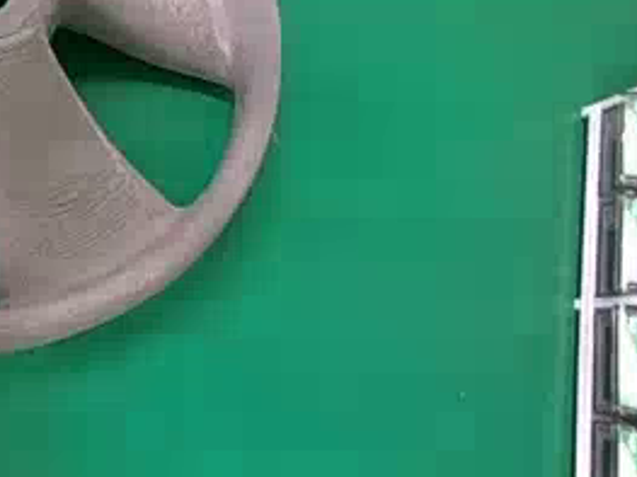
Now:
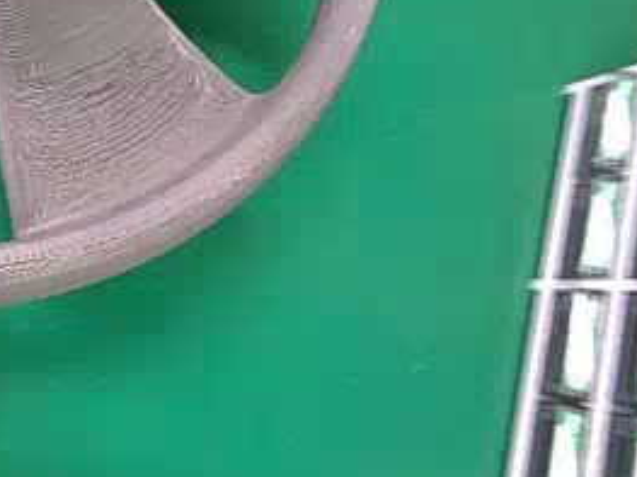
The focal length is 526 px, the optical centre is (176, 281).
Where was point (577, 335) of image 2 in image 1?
[624, 352]
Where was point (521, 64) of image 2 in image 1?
[529, 96]
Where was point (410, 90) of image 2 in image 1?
[421, 136]
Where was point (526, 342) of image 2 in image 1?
[573, 363]
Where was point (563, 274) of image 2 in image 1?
[601, 293]
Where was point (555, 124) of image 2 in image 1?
[577, 147]
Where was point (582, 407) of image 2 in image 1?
out of view
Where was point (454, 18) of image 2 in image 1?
[455, 65]
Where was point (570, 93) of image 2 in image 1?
[586, 116]
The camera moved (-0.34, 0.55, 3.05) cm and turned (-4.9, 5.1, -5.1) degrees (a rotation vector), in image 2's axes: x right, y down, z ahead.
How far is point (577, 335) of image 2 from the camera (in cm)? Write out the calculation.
In image 1: (624, 352)
Lens distortion: too large to triangulate
Estimated depth ≈ 34.8 cm
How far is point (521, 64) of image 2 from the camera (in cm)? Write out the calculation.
In image 1: (529, 96)
Lens distortion: small
With the camera's turn undone = (529, 96) rotated by (4.9, -5.1, 5.1) degrees = (491, 86)
Disparity in x = 491 - 521 = -30 px
Pixels from centre = 491 - 176 = 315 px
Depth = (focal length × move right - pixels from centre × move ahead) / disparity = (526 × (-0.34) - 315 × 3.05) / (-30) = (-178.84 - 960.75) / (-30) = -1139.59 / (-30) = 38.0 cm
